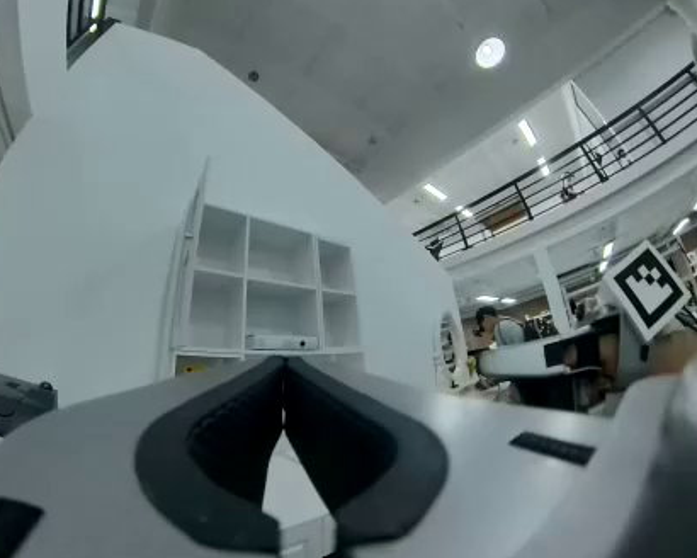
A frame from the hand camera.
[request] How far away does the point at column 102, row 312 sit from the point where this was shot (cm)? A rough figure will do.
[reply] 76 cm
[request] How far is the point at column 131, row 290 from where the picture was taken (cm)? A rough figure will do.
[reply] 86 cm
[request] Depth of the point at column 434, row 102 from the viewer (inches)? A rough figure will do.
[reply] 177 in
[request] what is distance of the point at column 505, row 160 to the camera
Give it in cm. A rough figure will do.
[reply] 537 cm
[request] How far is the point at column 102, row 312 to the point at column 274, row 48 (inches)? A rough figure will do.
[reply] 189 in
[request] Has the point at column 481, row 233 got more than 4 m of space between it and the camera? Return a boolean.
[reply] true
